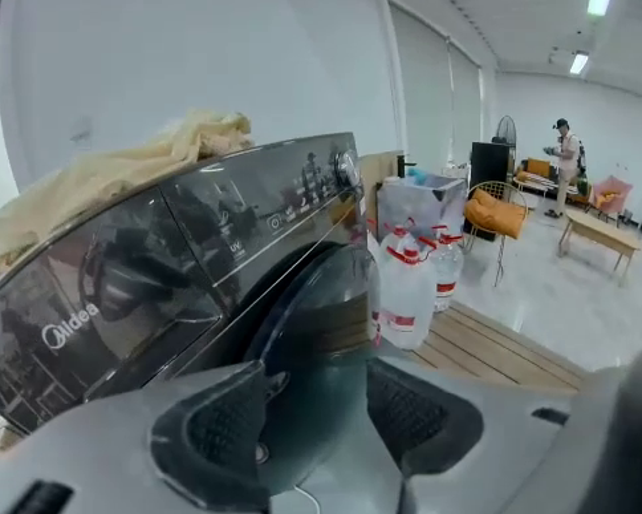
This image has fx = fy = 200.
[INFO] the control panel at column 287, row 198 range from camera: 0.215 m.
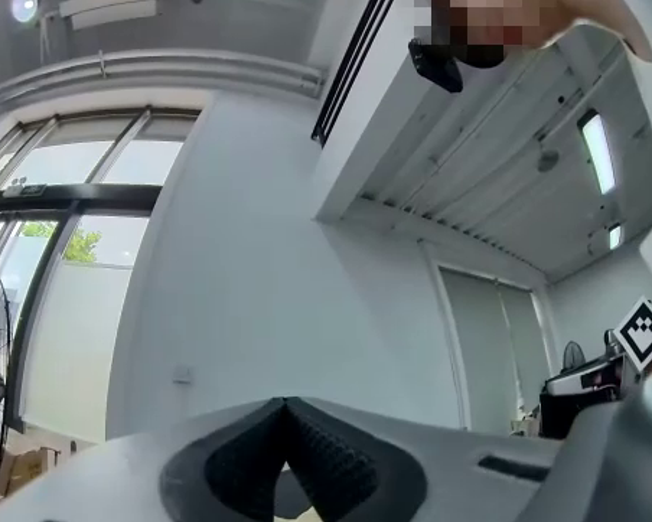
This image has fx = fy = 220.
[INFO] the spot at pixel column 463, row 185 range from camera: 1.904 m.
